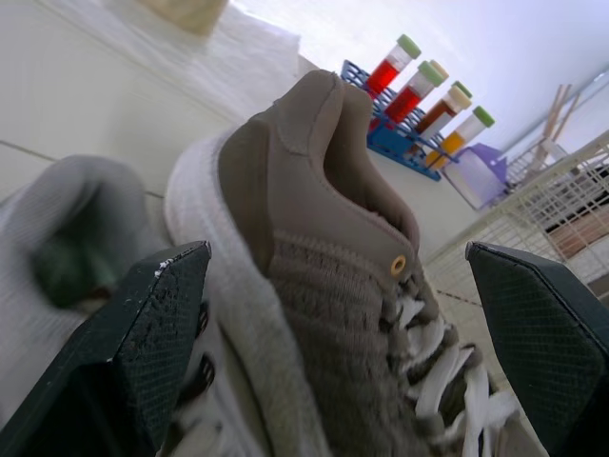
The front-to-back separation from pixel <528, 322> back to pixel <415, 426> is 55mm.
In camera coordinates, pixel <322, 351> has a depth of 136mm.
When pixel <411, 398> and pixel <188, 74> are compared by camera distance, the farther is pixel <188, 74>.
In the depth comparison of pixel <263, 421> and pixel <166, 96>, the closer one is pixel <263, 421>.
